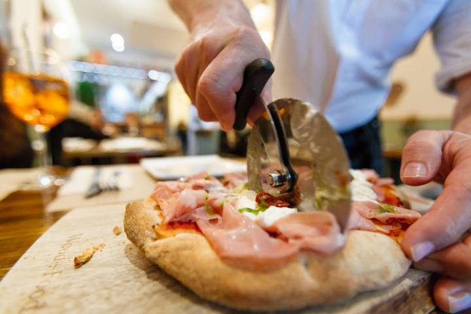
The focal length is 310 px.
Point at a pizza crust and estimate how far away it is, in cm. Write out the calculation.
Location: (275, 282)
Endpoints: (128, 237), (399, 277)
Span in pixels = sqrt((399 - 128)^2 + (277 - 237)^2) = 274 px
True span: about 20.2 cm
Distance from the camera = focal length * true span / span in pixels = 310 * 20.2 / 274 = 22.9 cm
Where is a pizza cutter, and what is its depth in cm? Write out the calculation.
Location: (294, 149)
Endpoints: (244, 72), (345, 227)
Span in pixels = sqrt((345 - 244)^2 + (227 - 72)^2) = 185 px
True span: about 16.9 cm
Distance from the camera = focal length * true span / span in pixels = 310 * 16.9 / 185 = 28.3 cm
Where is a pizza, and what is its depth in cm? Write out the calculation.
Location: (271, 241)
Endpoints: (127, 233), (401, 251)
Span in pixels = sqrt((401 - 127)^2 + (251 - 233)^2) = 275 px
True span: about 21.9 cm
Distance from the camera = focal length * true span / span in pixels = 310 * 21.9 / 275 = 24.7 cm
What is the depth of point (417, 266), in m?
0.254
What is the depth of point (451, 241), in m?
0.242
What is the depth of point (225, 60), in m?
0.314
